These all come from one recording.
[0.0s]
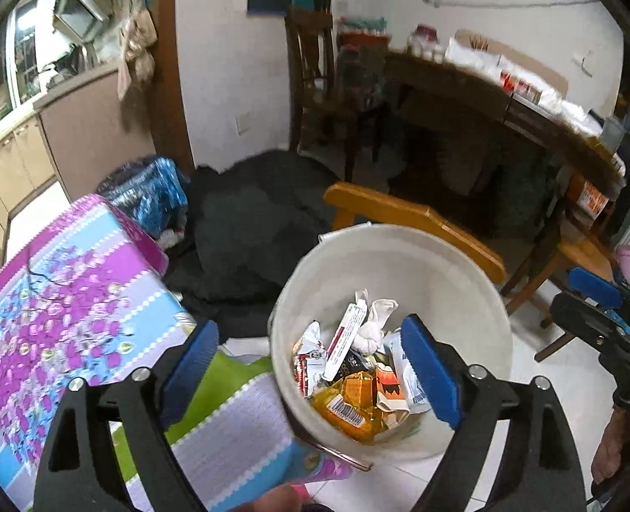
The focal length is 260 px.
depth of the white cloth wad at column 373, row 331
38.4 cm
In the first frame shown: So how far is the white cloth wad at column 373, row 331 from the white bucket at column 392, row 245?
15.2 cm
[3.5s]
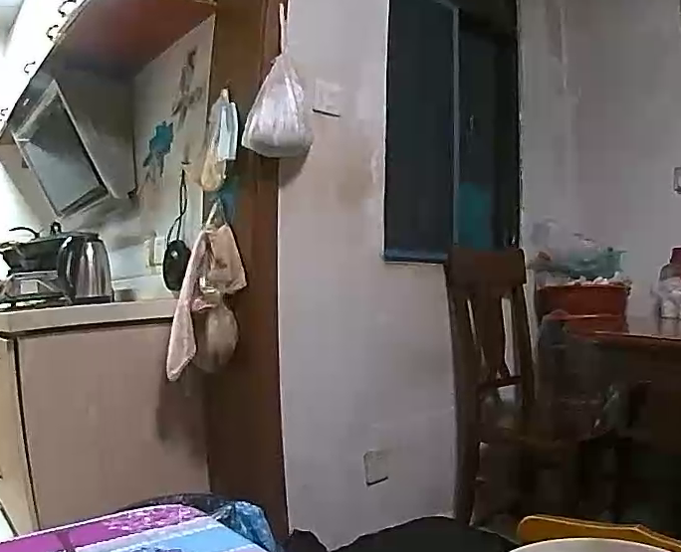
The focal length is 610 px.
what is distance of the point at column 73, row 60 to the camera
195.7 cm
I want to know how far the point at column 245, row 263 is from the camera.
144.4 cm
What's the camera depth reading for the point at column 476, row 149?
217.8 cm
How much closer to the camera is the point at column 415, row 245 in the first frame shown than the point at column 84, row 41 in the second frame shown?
150.9 cm
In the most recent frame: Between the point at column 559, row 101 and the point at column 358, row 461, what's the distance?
163.9 cm
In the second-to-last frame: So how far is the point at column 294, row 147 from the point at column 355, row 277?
134.0 cm
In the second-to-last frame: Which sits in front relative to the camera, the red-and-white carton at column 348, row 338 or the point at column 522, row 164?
the red-and-white carton at column 348, row 338
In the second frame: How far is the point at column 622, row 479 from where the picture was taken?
173.6 cm
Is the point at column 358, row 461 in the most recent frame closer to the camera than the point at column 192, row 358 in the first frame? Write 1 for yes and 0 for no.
0
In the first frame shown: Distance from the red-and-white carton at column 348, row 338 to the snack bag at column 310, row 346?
6.7 cm
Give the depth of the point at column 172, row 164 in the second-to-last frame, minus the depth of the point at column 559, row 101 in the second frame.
-153.0 cm
